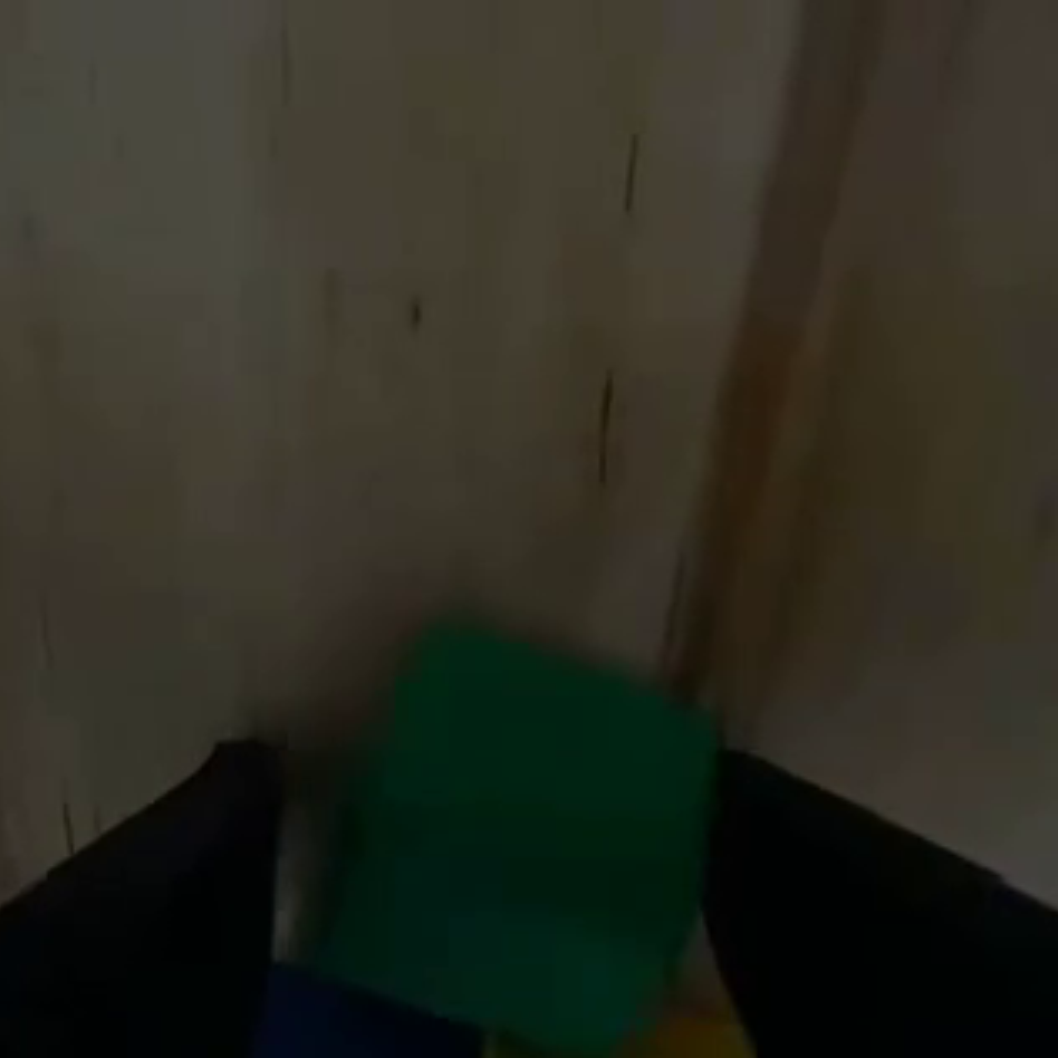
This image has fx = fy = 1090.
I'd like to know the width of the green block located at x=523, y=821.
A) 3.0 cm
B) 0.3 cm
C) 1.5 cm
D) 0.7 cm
A)
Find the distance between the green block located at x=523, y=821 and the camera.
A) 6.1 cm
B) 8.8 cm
B)
